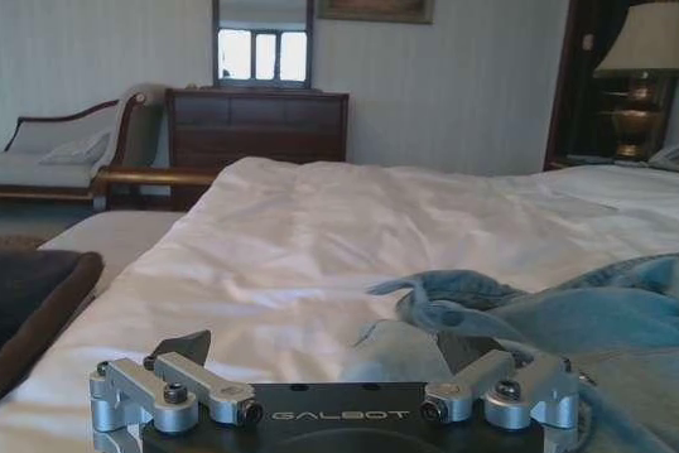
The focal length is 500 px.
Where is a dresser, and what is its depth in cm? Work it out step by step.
Pixel: (216, 125)
Edge pixels: (169, 128), (346, 128)
Apparent size = 346 − 169 = 177 px
Physical size ≈ 113.6 cm
Distance from the camera = focal length × physical size ÷ apparent size = 500 × 113.6 ÷ 177 = 320.9 cm
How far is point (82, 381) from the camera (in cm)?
38.8
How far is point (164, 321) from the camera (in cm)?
49.7
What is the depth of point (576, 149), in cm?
357.8
